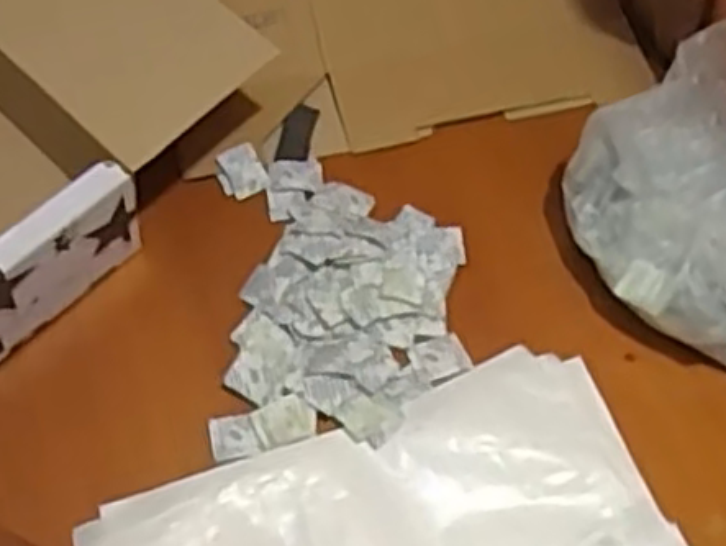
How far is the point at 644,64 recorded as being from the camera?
89.5 cm

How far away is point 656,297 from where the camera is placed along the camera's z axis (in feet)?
2.39

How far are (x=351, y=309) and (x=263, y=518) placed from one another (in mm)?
158

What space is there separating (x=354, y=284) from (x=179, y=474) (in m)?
0.18

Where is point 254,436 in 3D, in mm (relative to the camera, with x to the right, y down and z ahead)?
(-75, 109, 710)

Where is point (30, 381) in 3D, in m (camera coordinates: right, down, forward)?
(-0.238, 0.076, 0.723)

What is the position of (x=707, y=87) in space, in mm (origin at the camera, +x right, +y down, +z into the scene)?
(242, -134, 739)

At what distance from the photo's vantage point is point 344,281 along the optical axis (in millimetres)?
759

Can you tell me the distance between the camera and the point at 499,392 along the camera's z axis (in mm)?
738

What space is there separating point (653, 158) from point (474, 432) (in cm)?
22.6

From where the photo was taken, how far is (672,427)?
0.75m

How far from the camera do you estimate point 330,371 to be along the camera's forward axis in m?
0.72

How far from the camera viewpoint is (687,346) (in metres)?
0.76

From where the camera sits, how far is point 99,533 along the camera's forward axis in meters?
0.68

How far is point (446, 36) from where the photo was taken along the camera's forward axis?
0.91 meters
